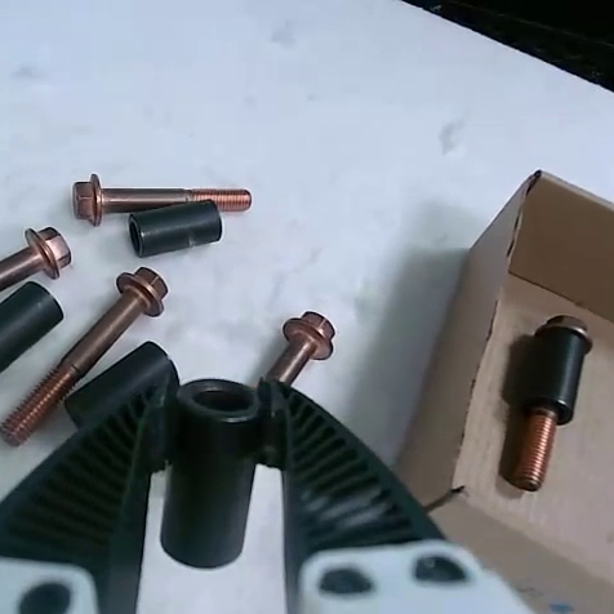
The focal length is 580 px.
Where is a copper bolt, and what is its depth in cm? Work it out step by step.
Pixel: (142, 289)
Edges: (0, 434), (159, 274)
Apparent span = sqrt((159 - 0)**2 + (434 - 274)**2) = 226 px
True span ~ 7.5 cm
Depth = focal length * true span / apparent span = 580 * 7.5 / 226 = 19.2 cm
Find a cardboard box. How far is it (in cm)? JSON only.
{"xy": [561, 252], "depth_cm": 24.7}
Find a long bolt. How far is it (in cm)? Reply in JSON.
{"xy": [45, 254], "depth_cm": 21.0}
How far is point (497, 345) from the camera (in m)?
0.243
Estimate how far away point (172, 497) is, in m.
0.126
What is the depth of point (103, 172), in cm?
25.9
